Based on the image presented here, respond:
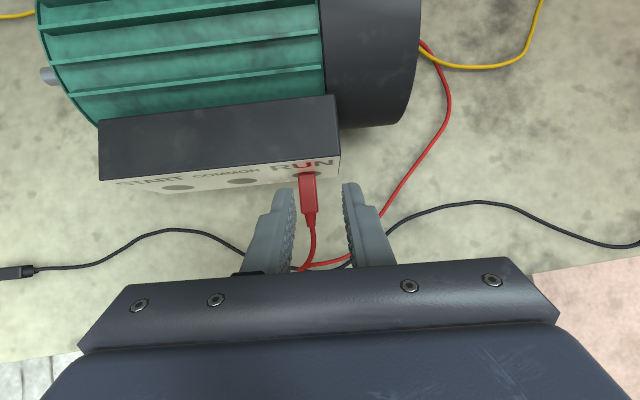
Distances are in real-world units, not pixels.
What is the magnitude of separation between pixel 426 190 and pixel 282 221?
19.5cm

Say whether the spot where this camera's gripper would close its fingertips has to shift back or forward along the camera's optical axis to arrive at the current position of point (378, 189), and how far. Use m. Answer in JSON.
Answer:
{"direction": "forward", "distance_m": 0.113}

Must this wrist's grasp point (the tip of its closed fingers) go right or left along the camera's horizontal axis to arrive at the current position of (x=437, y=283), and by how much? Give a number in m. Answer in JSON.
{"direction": "right", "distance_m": 0.031}

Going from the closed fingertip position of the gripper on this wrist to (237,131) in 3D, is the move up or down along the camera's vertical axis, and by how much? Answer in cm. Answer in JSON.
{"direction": "up", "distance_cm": 4.2}

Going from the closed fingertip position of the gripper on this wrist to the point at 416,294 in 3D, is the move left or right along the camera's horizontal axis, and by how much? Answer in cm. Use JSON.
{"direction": "right", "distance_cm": 2.5}

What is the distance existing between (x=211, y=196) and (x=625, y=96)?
0.44 m

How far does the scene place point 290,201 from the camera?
0.481ft

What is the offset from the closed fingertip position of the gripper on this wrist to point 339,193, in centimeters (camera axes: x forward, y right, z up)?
(11.4, 2.1, 0.7)

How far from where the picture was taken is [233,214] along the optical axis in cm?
28.0

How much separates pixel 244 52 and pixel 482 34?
26.9 cm

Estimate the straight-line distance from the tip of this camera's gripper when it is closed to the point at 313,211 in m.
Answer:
0.03

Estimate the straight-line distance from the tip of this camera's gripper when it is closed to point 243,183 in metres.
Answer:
0.08

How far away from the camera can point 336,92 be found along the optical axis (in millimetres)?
170

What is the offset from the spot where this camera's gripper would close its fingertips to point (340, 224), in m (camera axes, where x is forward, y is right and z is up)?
(0.111, 0.022, -0.025)

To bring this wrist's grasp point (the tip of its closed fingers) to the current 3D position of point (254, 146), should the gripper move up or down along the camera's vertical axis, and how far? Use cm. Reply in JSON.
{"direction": "up", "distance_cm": 3.2}

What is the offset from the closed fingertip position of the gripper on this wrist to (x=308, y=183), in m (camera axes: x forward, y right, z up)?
(0.034, -0.008, 0.012)

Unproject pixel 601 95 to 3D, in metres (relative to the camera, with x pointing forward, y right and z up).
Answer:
(0.276, 0.289, 0.107)

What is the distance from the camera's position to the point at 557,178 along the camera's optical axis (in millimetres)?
270

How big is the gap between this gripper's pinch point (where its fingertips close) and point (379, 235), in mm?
62

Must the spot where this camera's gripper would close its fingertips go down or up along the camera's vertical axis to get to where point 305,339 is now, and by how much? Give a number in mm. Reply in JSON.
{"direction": "down", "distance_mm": 30}
